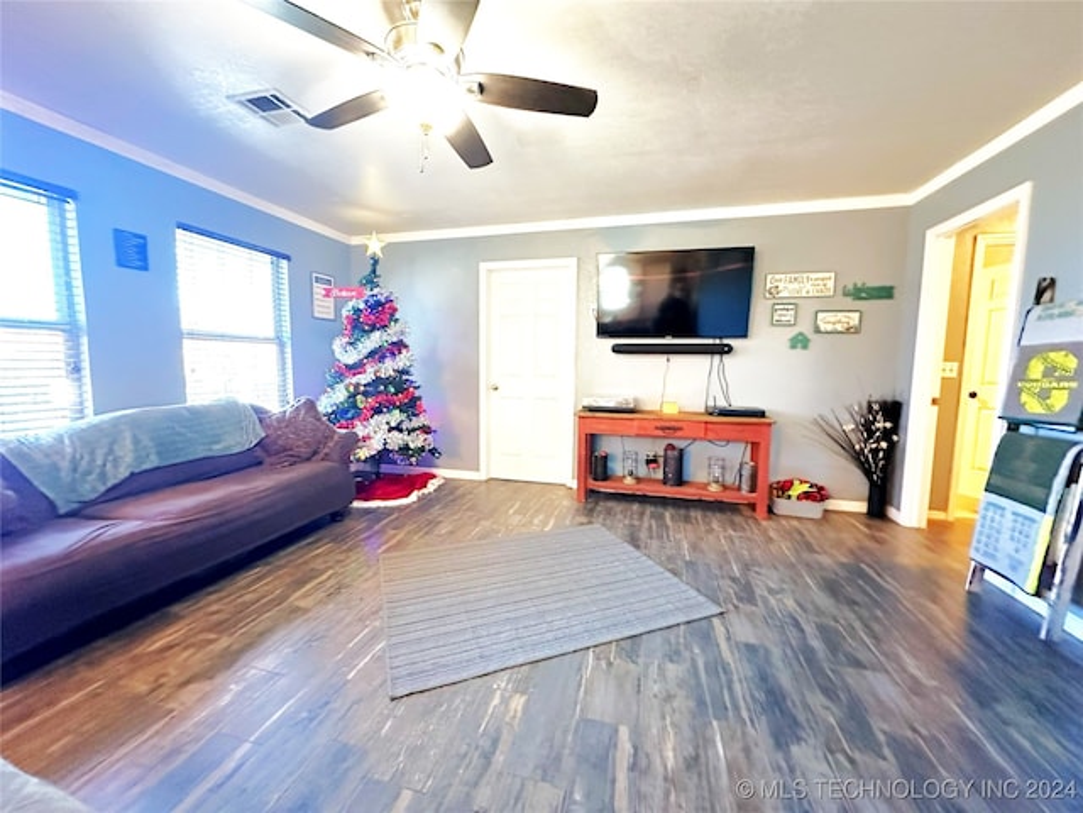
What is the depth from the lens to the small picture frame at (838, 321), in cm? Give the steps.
Edge pixels: (813, 322), (861, 322)
Real size parallel to the image plane ≈ 38.2 cm
Size in the image = 861 − 813 = 48 px
Focal length ≈ 450 px
Distance from the camera = focal length × real size ÷ size in the image = 450 × 38.2 ÷ 48 = 358.1 cm
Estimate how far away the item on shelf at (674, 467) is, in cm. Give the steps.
Edge pixels: (673, 443), (672, 486)
Real size parallel to the image plane ≈ 36.8 cm
Size in the image = √((673 − 672)² + (486 − 443)²) = 43 px
Distance from the camera = focal length × real size ÷ size in the image = 450 × 36.8 ÷ 43 = 385.1 cm
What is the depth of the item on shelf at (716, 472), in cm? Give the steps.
Edge pixels: (716, 457), (716, 491)
Real size parallel to the image plane ≈ 29.0 cm
Size in the image = 491 − 457 = 34 px
Distance from the camera = focal length × real size ÷ size in the image = 450 × 29.0 ÷ 34 = 383.8 cm
